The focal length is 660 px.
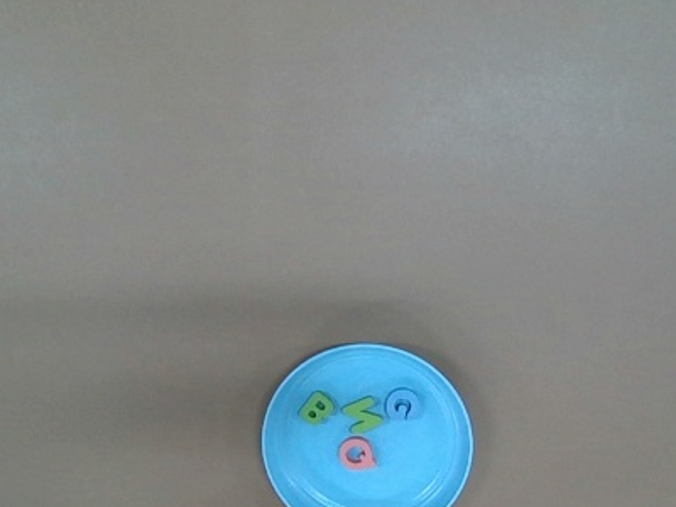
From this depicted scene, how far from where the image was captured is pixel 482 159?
588 mm

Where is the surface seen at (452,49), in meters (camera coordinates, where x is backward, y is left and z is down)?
(-0.583, -0.100, -0.177)

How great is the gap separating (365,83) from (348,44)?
1.43 inches

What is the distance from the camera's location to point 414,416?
0.604 metres

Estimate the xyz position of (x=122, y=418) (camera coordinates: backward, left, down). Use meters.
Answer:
(-0.645, 0.213, 0.163)

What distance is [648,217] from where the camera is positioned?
1.893 ft

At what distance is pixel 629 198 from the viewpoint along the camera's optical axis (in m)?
0.578

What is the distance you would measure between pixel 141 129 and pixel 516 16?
34.8 centimetres

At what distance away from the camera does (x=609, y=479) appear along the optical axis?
1.969 ft

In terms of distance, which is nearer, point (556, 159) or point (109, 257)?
point (556, 159)

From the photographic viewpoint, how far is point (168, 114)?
24.18 inches

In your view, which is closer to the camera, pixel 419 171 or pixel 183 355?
pixel 419 171

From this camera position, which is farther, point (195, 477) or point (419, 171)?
point (195, 477)

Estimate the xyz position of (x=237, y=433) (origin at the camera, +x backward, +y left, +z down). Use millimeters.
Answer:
(-634, 98, 177)

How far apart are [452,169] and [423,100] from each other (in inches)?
2.59

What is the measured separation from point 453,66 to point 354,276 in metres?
0.206

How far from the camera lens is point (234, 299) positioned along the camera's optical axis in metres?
0.623

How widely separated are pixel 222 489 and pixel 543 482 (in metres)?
0.317

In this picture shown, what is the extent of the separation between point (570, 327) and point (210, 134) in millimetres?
375

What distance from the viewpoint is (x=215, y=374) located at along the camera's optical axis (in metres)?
0.631

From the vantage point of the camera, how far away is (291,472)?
618 millimetres
